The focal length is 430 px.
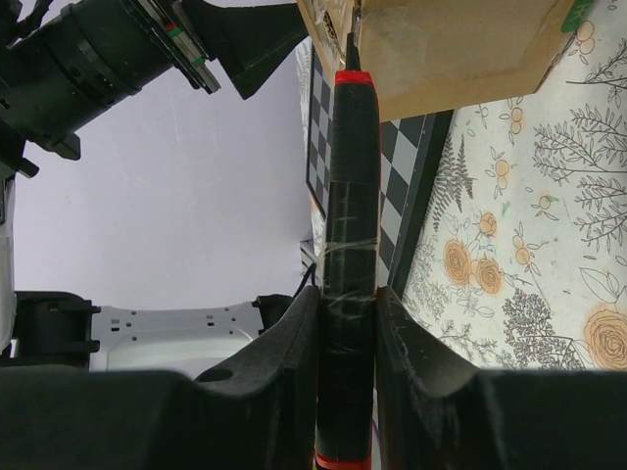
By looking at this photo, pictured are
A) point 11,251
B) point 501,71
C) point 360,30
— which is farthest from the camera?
point 11,251

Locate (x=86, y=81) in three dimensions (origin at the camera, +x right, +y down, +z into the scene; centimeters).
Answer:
(-14.1, -9.6, 27.8)

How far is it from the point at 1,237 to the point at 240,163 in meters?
0.534

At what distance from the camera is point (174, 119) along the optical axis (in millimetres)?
796

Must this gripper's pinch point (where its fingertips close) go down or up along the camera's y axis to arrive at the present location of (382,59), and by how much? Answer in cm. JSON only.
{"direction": "up", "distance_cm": 9.7}

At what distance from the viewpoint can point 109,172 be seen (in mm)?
785

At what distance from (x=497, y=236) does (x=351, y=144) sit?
20.0 centimetres

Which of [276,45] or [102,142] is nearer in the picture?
[276,45]

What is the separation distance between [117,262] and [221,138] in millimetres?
304

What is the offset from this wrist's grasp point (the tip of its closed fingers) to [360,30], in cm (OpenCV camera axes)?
(0.6, -10.0, 1.7)

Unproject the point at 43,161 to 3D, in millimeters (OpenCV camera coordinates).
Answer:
(-453, -125, 754)

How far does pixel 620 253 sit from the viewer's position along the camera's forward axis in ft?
0.658

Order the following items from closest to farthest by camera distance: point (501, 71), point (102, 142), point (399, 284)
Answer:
point (501, 71)
point (399, 284)
point (102, 142)

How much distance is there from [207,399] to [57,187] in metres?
0.854

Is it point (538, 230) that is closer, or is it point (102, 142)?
point (538, 230)

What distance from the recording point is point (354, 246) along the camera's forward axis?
129 mm

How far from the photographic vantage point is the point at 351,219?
131mm

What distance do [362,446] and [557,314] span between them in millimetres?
191

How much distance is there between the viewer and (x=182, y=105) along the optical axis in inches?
31.24

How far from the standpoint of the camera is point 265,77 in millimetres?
300

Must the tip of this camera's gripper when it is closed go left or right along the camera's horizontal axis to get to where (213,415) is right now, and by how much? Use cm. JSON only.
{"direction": "left", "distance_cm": 2.1}

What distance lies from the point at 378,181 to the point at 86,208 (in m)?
0.778

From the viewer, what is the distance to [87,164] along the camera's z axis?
773 millimetres

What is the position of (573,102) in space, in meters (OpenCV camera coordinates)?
(0.140, -0.071, 0.215)

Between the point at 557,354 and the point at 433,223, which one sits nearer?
the point at 557,354

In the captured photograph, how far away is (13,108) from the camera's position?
27.9cm

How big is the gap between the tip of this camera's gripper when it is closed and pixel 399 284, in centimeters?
30.6
